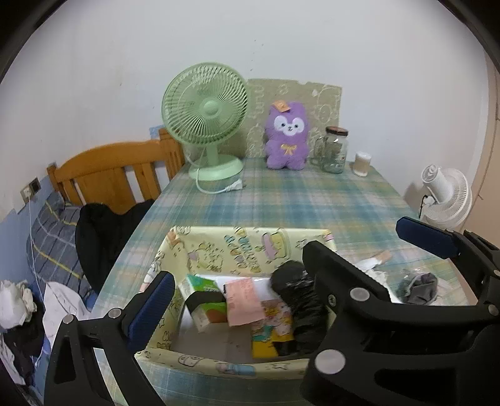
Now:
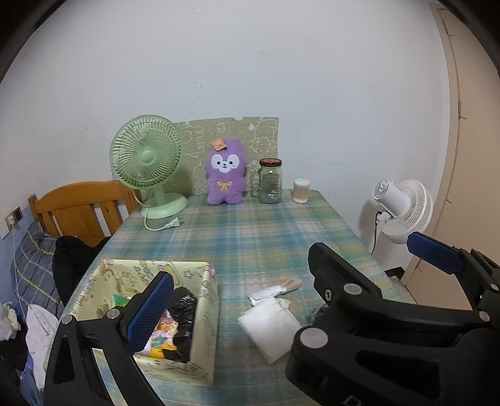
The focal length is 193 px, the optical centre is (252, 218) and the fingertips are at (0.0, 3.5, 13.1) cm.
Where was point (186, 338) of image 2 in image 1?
[310, 325]
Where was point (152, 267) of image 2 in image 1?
[254, 235]
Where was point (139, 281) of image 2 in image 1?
[226, 255]
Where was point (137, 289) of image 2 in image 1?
[217, 265]
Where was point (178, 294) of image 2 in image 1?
[286, 270]
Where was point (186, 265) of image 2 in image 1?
[302, 233]
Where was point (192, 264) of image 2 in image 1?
[308, 231]
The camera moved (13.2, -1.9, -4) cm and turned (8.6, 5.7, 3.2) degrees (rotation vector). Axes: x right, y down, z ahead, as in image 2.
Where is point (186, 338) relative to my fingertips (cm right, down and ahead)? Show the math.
In image 1: (310, 325)
Lens distortion: too large to triangulate
Estimated depth: about 19.1 cm
Right of the camera: about -7.9 cm
Down from the camera: about 14.5 cm
Offset = (right, down, depth) - fingertips = (-7.9, 14.5, 19.1) - (0.0, 3.5, 13.1) = (-7.9, 11.0, 6.0) cm
Would closing now pinch that exact spot? no
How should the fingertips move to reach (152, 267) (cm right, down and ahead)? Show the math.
In image 1: (254, 235)
Lens distortion: too large to triangulate
Estimated depth: about 25.6 cm
Right of the camera: about -15.0 cm
Down from the camera: about 7.3 cm
Offset = (right, down, depth) - fingertips = (-15.0, 7.3, 25.6) - (0.0, 3.5, 13.1) = (-15.0, 3.8, 12.5) cm
Would closing now pinch that exact spot? no
